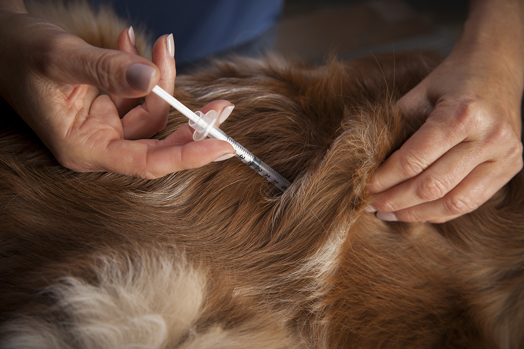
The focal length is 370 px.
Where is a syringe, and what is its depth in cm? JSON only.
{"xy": [216, 133], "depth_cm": 22.3}
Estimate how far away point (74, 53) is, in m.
0.19
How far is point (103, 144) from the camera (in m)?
0.22
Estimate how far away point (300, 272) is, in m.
0.22
